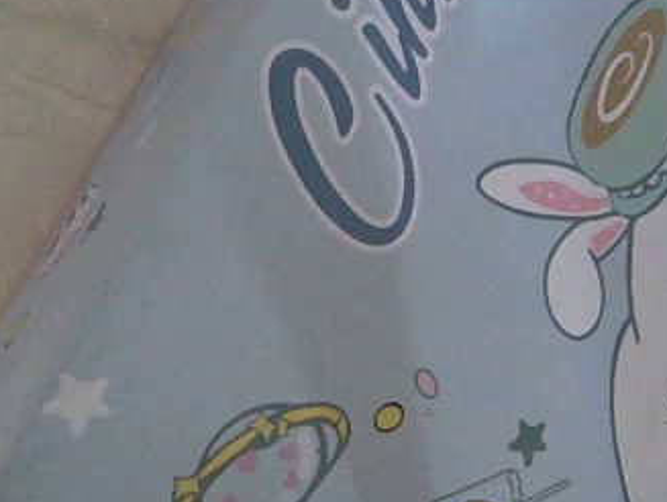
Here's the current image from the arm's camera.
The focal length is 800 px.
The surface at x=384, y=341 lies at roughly nine centimetres from the camera.
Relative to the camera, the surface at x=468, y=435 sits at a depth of nine centimetres.
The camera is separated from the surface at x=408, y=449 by nine centimetres.
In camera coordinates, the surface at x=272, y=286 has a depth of eight centimetres.
